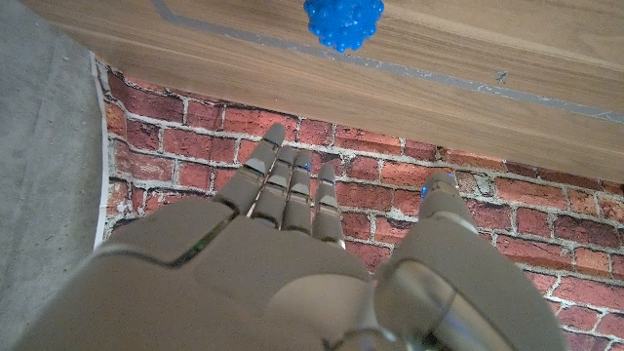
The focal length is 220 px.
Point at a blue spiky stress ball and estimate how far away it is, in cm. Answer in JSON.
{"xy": [343, 19], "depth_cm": 15.7}
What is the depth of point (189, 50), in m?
0.338
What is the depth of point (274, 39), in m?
0.279
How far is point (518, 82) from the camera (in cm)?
27.3
